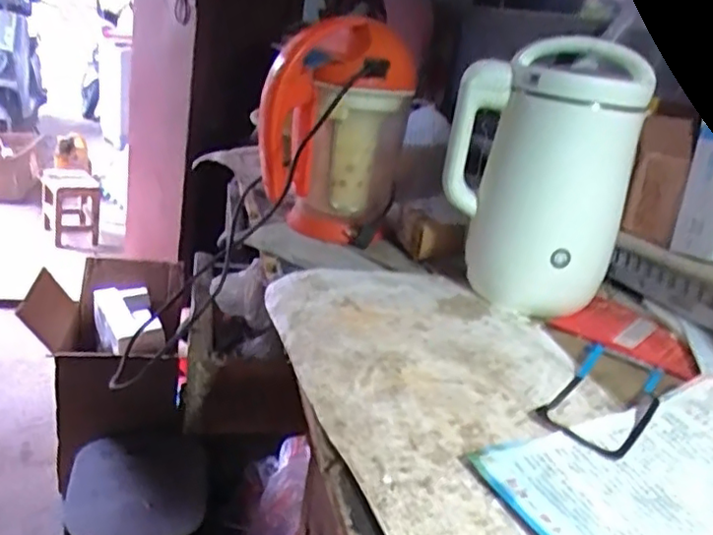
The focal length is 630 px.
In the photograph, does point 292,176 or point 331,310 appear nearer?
point 331,310

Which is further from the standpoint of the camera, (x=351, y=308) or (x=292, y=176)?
(x=292, y=176)

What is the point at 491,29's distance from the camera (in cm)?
117.6

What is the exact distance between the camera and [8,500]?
1387 mm

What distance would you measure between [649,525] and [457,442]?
146 mm

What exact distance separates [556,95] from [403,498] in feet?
1.526

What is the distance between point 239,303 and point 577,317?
0.417m

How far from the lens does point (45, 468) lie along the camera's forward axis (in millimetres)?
1480

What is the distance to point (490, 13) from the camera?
3.863ft

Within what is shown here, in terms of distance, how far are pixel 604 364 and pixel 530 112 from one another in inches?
10.79

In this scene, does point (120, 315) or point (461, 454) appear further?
point (120, 315)

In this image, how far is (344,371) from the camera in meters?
0.576

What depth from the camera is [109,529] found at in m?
1.141

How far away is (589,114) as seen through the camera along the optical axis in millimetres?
642

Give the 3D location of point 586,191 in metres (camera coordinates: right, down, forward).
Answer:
(0.247, -0.082, 0.679)

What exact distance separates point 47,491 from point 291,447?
60.8 cm

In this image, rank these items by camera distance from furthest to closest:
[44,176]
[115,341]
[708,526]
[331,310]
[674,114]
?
[44,176]
[115,341]
[674,114]
[331,310]
[708,526]

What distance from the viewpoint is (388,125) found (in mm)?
912

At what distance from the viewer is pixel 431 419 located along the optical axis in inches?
20.77

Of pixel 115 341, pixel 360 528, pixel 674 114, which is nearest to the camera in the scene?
pixel 360 528

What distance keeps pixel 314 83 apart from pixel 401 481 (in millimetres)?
563

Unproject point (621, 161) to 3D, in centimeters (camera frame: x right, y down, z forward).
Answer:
(28.7, -11.4, 68.2)

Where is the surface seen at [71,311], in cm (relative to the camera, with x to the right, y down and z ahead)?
(-69.6, 10.7, 154.0)
